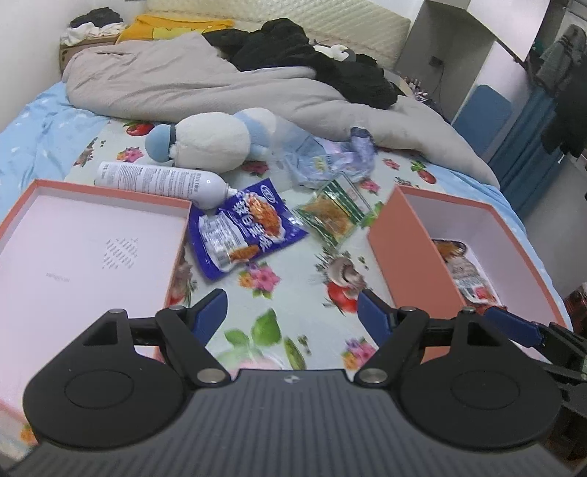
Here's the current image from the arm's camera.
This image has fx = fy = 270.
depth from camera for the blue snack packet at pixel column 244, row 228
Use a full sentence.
From where the picture was taken, the blue snack packet at pixel column 244, row 228 is about 15.7in away.
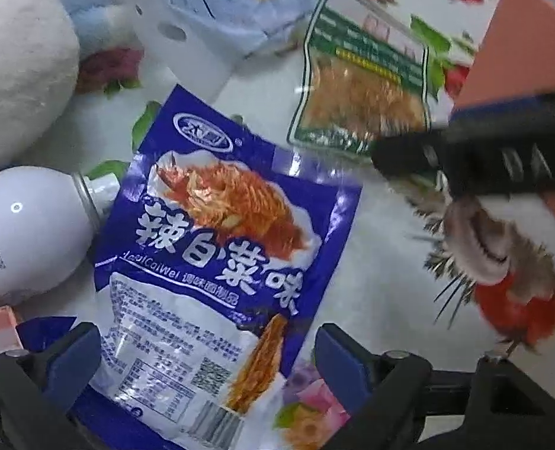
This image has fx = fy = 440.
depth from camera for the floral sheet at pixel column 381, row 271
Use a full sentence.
From where the picture was taken, the floral sheet at pixel column 381, row 271 is about 9.0in away.
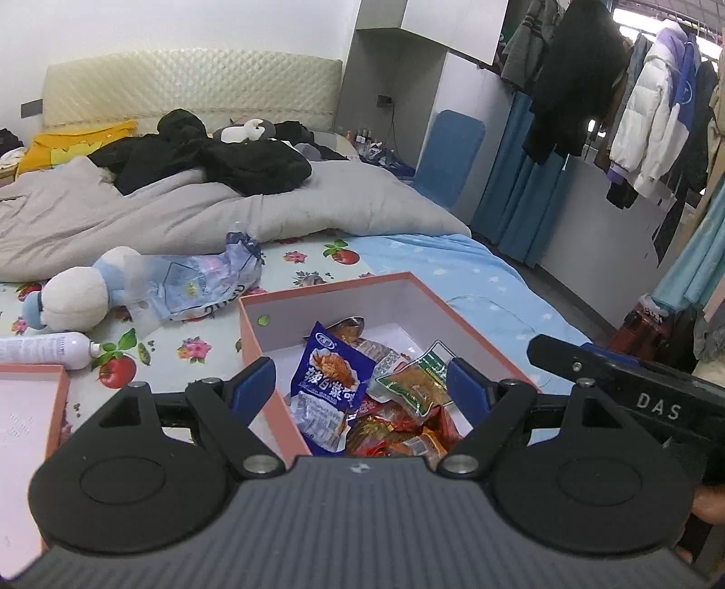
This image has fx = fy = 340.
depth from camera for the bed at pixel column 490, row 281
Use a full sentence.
From where the picture was taken, the bed at pixel column 490, row 281 is about 35.0in away.
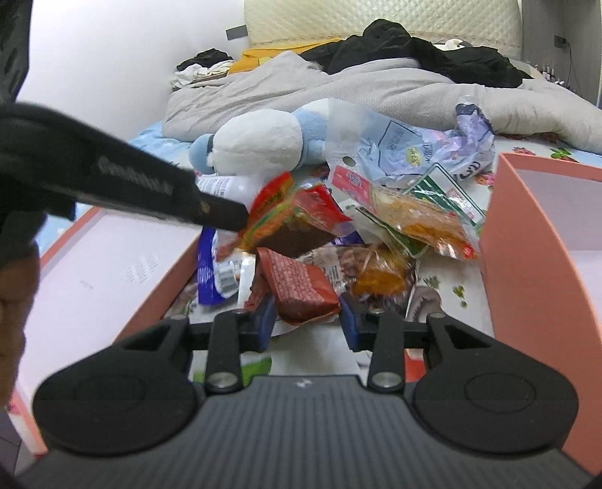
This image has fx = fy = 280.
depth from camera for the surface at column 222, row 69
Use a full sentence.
From where the picture was taken, the surface at column 222, row 69 is about 59.3in away.
